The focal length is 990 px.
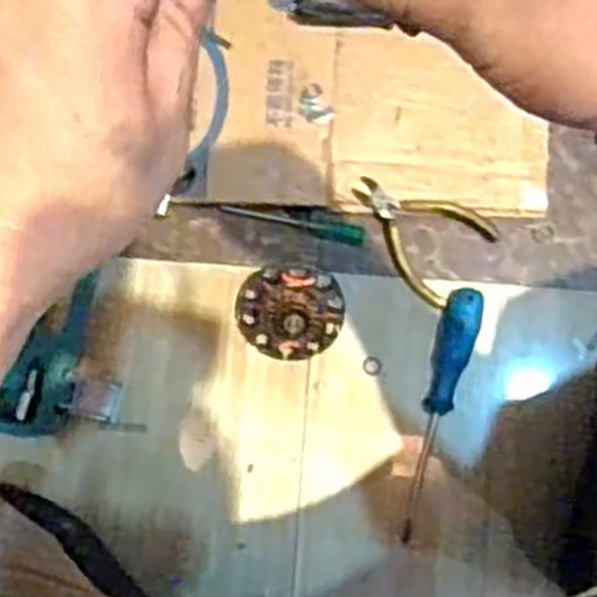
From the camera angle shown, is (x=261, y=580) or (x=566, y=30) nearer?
(x=566, y=30)

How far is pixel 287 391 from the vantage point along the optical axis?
779 millimetres

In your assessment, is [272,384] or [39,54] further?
[272,384]

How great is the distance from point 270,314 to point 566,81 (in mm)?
519

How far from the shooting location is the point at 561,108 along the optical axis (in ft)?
0.815

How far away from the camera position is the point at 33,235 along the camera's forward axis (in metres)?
0.256

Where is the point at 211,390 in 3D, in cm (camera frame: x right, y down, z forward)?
(-6.9, 7.3, 77.9)

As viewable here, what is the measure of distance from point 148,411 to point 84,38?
561 mm

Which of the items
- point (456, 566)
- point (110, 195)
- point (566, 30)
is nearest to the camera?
point (566, 30)

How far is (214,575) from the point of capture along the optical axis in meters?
0.751

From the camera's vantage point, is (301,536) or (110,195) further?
(301,536)

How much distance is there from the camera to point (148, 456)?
30.51 inches

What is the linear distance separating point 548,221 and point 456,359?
0.449 ft

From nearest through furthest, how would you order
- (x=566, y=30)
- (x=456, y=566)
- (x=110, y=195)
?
(x=566, y=30), (x=110, y=195), (x=456, y=566)

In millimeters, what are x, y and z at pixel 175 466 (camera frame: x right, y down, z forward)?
(-97, 132, 772)

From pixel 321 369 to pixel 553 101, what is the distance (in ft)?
1.787

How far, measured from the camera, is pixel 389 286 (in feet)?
2.590

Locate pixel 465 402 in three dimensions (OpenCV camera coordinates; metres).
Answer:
(0.131, 0.082, 0.766)

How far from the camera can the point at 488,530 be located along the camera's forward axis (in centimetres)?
75.2

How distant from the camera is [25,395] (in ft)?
2.506

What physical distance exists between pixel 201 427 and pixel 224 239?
0.152m

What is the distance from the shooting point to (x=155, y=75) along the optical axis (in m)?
0.265

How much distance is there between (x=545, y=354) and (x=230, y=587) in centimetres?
30.6
